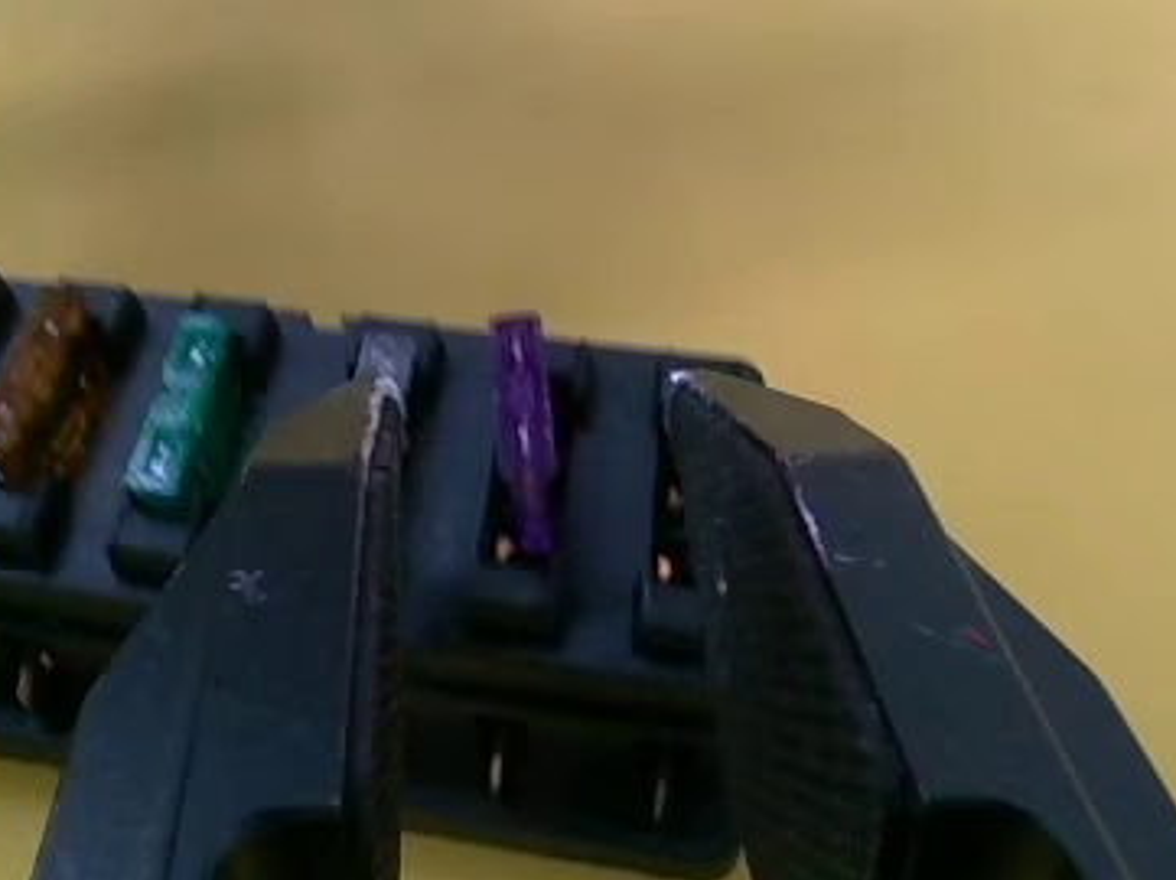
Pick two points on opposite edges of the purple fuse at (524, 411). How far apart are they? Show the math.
Actual size ≈ 2.3 cm
Endpoints: (522, 314), (528, 555)
Size in pixels = √((528 - 522)² + (555 - 314)²) = 241 px
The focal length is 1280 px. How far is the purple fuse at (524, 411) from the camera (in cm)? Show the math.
Distance = focal length × actual size / size in pixels = 1280 × 2.3 / 241 = 12.2 cm
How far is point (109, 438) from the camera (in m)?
0.127
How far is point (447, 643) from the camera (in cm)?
11.0
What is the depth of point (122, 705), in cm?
6.4
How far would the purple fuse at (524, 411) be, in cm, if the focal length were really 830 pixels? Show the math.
Distance = focal length × actual size / size in pixels = 830 × 2.3 / 241 = 7.9 cm
